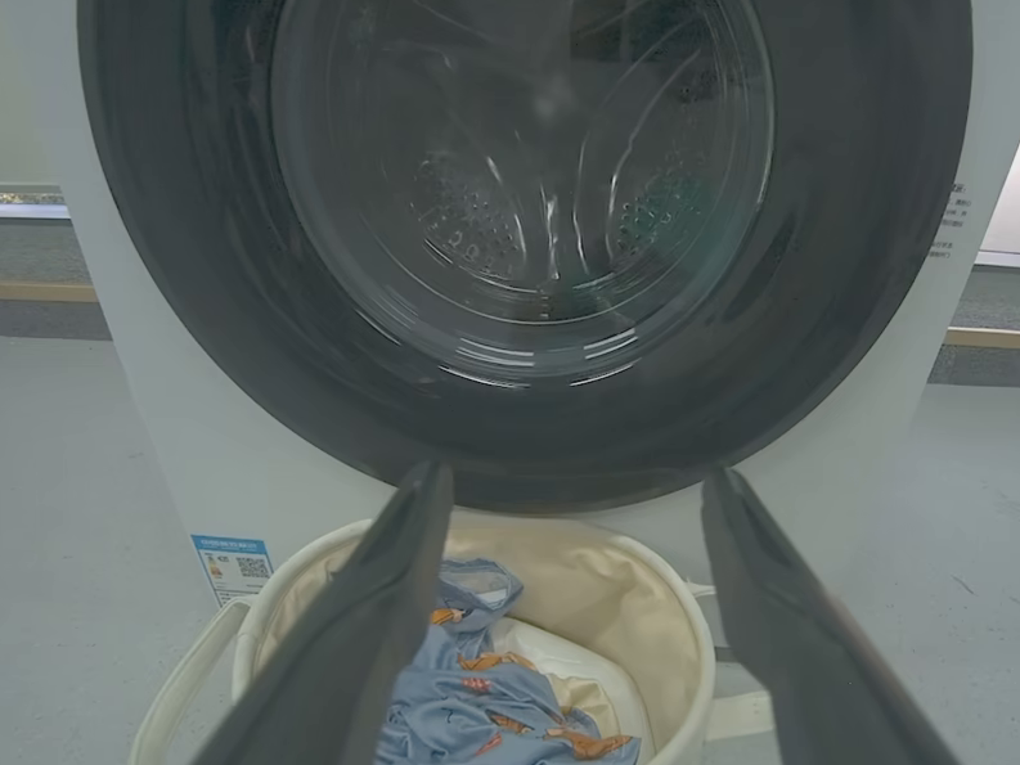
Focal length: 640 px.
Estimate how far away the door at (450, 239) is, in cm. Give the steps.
Real size ≈ 46.0 cm
Edge pixels: (131, 239), (930, 239)
Size in pixels = 930 - 131 = 799 px
Depth = focal length × real size / size in pixels = 640 × 46.0 / 799 = 36.8 cm
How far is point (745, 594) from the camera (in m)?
0.084
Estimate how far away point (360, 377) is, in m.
0.435
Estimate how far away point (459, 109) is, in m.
0.404
